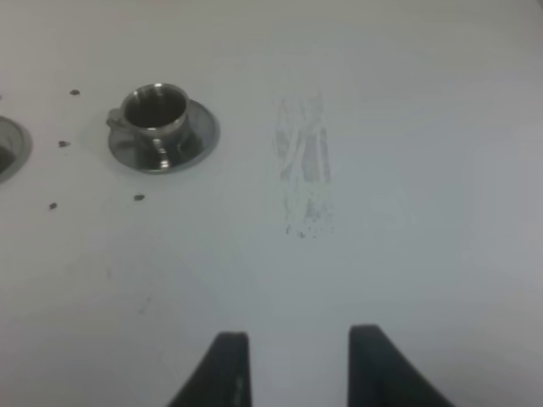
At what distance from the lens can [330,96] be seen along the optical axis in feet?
1.77

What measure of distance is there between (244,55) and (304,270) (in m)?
0.27

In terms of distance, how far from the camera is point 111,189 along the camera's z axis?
1.556 feet

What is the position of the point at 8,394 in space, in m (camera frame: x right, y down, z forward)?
(-0.164, 0.119, 0.363)

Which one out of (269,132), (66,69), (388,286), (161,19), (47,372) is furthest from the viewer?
(161,19)

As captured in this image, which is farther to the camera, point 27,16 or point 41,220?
point 27,16

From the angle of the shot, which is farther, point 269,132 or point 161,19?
point 161,19

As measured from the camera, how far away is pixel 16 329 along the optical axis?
0.39 metres

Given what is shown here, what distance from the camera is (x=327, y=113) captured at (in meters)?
0.52

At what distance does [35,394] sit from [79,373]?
0.03 metres

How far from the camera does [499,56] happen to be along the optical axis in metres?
0.57

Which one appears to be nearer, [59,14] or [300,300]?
[300,300]

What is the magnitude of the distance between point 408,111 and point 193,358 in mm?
291

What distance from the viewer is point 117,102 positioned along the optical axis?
1.796ft

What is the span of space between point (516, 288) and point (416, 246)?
0.07 metres

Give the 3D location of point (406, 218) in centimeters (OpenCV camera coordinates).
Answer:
(10.3, 1.2, 44.1)

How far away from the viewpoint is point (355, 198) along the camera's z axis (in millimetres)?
456

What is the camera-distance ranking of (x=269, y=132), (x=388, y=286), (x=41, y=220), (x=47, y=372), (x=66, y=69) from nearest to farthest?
(x=47, y=372) < (x=388, y=286) < (x=41, y=220) < (x=269, y=132) < (x=66, y=69)

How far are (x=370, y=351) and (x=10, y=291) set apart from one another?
372mm

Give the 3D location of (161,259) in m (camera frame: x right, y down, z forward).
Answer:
(-0.081, 0.041, 0.425)

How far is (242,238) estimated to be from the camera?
43.5 centimetres

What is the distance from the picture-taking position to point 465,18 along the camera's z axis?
609 millimetres

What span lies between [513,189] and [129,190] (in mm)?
304
